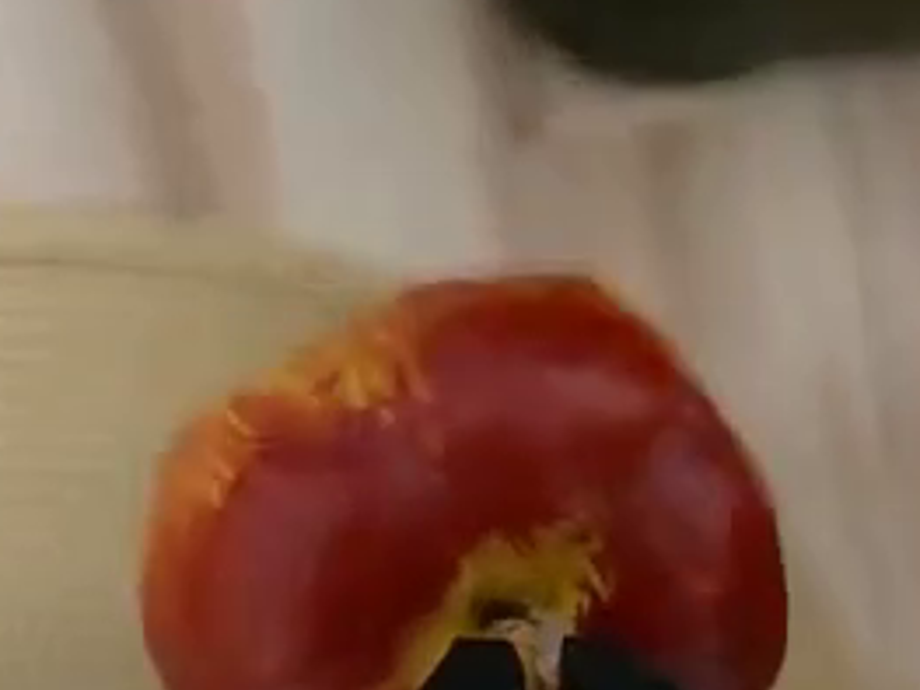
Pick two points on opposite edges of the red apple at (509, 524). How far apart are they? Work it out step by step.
Physical span ≈ 6.4 cm
Endpoints: (146, 623), (747, 461)
Apparent span = √((747 - 146)² + (623 - 461)²) = 622 px
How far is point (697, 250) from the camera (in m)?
0.231
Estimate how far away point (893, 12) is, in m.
0.211
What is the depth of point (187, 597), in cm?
11.4
